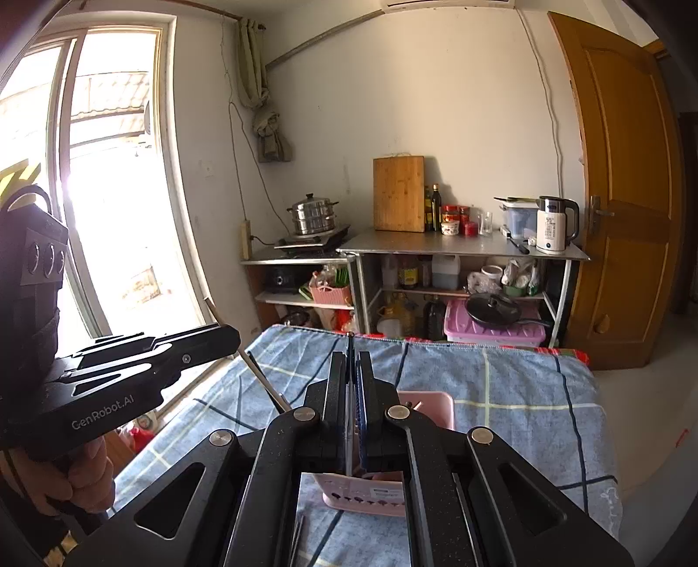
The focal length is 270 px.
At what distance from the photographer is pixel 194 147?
1.120m

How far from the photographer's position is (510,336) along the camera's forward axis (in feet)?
3.575

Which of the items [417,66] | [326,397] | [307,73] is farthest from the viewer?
[307,73]

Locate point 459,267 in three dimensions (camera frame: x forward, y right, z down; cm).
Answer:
(141.5, 62.8, -14.2)

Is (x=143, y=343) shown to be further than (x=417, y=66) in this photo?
No

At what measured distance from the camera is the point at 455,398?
406mm

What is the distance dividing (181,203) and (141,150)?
6.409 feet

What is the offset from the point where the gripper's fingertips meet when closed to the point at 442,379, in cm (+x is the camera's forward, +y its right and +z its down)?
(32.5, 17.4, 12.2)

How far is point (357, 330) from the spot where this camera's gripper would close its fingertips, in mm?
1346

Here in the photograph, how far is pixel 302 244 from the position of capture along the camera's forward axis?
136.7cm

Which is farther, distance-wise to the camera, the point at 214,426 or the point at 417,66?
the point at 417,66

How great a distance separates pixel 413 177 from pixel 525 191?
66.1cm

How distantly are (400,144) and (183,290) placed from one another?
1.564 m

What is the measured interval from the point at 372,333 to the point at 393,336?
0.158m

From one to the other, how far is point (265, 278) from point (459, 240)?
1187 mm

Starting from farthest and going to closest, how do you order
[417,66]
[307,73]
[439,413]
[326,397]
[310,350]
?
[307,73]
[417,66]
[310,350]
[439,413]
[326,397]

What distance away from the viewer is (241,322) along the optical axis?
5.274ft

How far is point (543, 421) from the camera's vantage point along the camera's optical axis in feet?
0.997

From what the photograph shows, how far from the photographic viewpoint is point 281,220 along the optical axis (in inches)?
71.17

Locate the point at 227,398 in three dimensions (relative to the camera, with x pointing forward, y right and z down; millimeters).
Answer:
(472, -242, 212)

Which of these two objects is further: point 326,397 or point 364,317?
point 364,317

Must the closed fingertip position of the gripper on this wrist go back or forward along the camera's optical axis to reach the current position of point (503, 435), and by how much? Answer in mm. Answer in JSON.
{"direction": "forward", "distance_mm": 182}

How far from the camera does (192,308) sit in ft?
4.689

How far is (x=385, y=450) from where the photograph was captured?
68 millimetres

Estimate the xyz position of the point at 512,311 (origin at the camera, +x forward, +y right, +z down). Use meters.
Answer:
(1.155, 0.821, 0.091)

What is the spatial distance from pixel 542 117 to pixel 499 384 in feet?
4.913

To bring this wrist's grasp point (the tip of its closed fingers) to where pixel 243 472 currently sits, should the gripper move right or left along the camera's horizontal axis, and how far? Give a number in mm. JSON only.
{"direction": "left", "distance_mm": 32}
